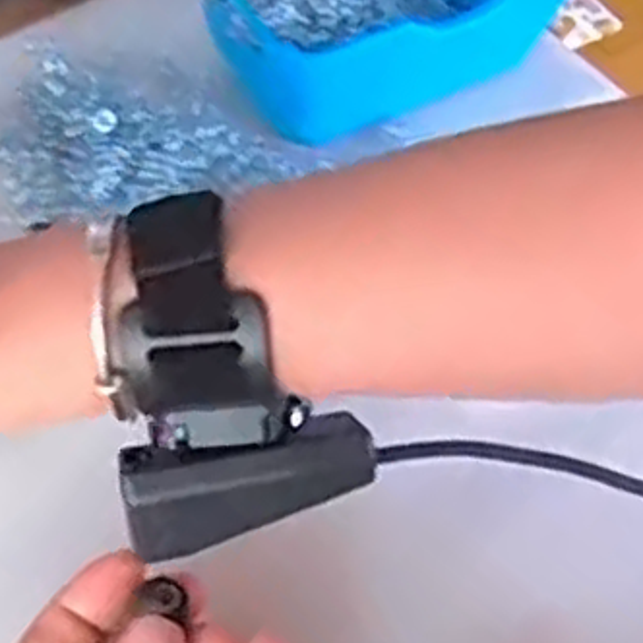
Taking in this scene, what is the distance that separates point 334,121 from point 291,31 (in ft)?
0.15

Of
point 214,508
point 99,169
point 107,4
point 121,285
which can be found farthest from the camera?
point 107,4

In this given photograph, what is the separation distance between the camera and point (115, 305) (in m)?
0.29

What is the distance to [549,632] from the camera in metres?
0.40

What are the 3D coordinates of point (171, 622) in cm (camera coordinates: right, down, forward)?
(-4.1, 8.2, 32.8)

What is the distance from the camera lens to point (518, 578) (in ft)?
1.33

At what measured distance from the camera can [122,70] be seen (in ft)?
1.65

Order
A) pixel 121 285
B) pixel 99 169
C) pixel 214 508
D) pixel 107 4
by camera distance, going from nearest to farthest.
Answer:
pixel 121 285
pixel 214 508
pixel 99 169
pixel 107 4

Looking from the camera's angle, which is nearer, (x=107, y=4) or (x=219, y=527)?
(x=219, y=527)

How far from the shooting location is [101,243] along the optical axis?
0.978ft

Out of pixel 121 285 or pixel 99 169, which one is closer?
pixel 121 285

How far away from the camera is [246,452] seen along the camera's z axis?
1.075 feet

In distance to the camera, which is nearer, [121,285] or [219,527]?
[121,285]

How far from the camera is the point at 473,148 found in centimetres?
30.7

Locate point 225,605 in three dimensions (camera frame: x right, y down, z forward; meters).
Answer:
(-0.031, 0.091, 0.387)

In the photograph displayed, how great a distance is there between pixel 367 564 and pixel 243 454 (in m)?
0.10

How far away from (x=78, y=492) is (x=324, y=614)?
0.293 ft

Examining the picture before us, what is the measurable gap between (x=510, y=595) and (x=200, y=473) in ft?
0.43

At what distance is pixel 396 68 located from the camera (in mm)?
473

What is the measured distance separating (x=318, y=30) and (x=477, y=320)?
18.8cm

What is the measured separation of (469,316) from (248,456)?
0.07 m

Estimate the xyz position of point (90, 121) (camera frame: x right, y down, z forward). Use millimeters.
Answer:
(-89, -77, 474)

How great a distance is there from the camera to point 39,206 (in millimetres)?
461
